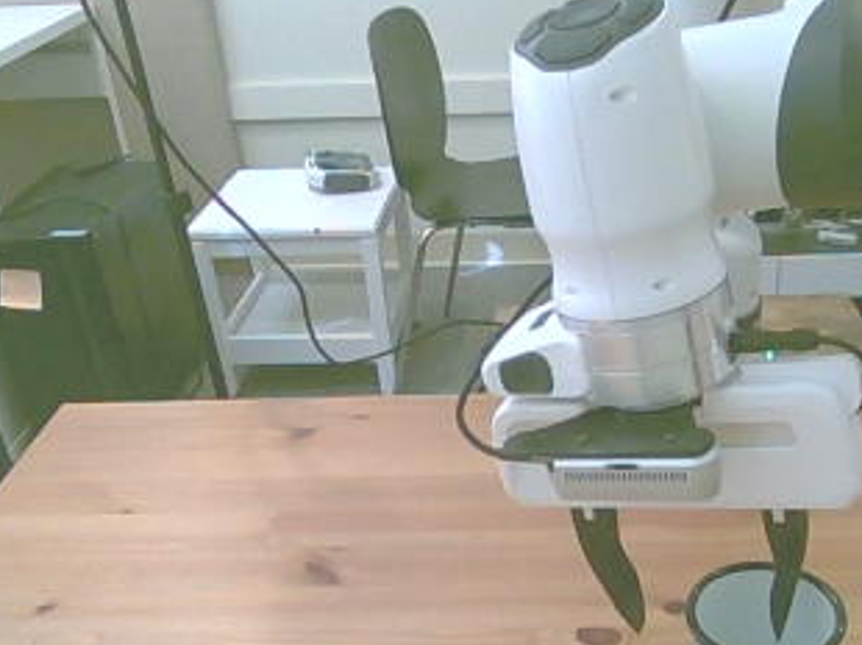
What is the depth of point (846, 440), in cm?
53.6
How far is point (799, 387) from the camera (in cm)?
52.6
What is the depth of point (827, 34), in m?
0.510
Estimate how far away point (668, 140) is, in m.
0.475
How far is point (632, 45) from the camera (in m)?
0.460
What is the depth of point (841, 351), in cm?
52.7
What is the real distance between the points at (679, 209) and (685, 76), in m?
0.057
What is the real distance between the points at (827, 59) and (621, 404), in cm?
18.6
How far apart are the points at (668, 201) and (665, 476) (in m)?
0.157
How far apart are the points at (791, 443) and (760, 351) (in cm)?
4.9
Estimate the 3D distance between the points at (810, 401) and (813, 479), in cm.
4.5
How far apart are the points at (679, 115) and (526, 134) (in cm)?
6.8
